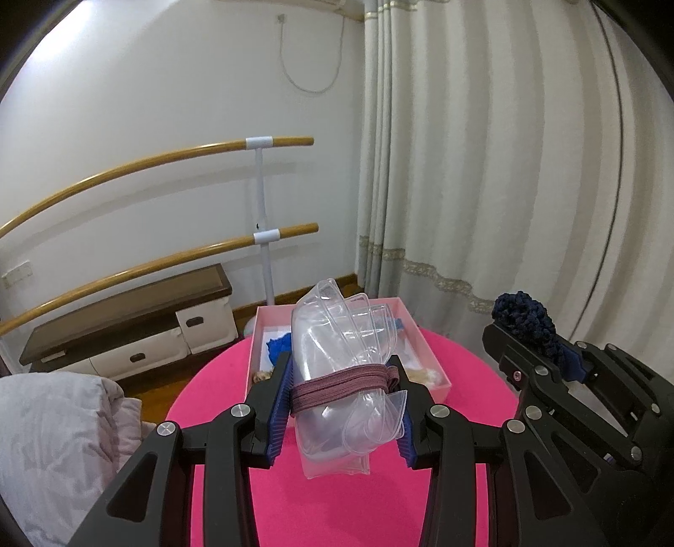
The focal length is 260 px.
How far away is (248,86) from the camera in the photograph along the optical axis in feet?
3.23

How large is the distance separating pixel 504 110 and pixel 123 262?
185.3 centimetres

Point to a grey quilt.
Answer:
[51, 429]

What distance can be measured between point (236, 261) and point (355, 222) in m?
0.82

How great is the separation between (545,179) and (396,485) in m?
0.99

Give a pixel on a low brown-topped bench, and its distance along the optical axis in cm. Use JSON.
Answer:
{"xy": [127, 307], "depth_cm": 105.0}

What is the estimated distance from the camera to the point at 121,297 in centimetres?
110.2

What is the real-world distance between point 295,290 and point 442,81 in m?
1.51

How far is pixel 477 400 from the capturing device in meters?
0.36

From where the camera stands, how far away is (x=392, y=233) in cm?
140.2

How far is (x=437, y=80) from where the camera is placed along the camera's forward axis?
83.3cm

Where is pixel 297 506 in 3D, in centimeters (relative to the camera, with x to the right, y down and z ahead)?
(-5.9, 29.6, 25.7)

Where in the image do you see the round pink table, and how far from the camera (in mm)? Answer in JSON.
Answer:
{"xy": [337, 497], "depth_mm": 262}

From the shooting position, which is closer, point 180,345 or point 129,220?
point 129,220

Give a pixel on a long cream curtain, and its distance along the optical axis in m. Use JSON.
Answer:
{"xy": [506, 168], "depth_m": 0.769}

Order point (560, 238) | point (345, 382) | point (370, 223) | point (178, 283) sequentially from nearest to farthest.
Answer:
1. point (345, 382)
2. point (560, 238)
3. point (178, 283)
4. point (370, 223)

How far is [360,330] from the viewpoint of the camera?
4.66 inches

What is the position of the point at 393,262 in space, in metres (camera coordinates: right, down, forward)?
(0.294, -0.123, 1.502)

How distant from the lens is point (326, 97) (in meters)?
1.21

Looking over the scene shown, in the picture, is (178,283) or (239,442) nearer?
(239,442)

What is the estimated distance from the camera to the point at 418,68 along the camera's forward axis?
0.85m

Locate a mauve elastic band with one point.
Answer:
(341, 385)
